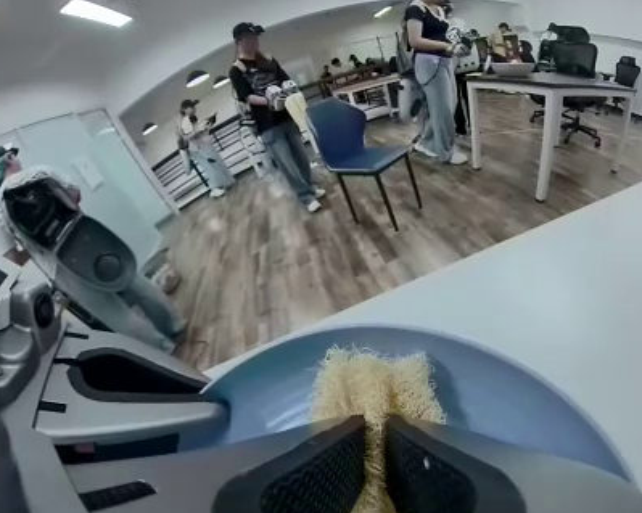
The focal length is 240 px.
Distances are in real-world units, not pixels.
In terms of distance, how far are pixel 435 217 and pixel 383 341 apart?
1.563 m

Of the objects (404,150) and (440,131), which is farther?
(440,131)

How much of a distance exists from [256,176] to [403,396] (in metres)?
4.461

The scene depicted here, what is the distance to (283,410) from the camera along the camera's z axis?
131 millimetres

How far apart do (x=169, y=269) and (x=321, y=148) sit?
1.854m

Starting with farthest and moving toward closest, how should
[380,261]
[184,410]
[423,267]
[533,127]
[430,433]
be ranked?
[533,127]
[380,261]
[423,267]
[184,410]
[430,433]

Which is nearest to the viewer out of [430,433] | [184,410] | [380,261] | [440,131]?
[430,433]

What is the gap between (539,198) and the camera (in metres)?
1.192

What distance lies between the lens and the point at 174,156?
4516 mm

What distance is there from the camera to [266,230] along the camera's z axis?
7.593ft

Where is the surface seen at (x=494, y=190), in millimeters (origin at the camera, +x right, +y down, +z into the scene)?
(1209, -527, 1473)

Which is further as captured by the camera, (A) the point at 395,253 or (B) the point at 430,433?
(A) the point at 395,253

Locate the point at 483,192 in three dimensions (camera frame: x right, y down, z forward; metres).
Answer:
(1.132, -0.509, 1.507)

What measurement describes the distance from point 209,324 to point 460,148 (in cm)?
275.7

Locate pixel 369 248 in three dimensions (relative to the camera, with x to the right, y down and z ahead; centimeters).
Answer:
(29.7, -5.4, 150.2)

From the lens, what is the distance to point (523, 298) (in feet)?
0.411

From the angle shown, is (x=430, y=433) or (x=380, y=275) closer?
(x=430, y=433)

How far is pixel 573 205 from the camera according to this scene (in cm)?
107.7

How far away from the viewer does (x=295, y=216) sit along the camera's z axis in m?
2.289

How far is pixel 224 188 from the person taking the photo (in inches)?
166.25

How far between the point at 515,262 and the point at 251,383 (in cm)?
20.5

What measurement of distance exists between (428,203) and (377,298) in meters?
1.676

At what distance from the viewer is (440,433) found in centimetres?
6.5
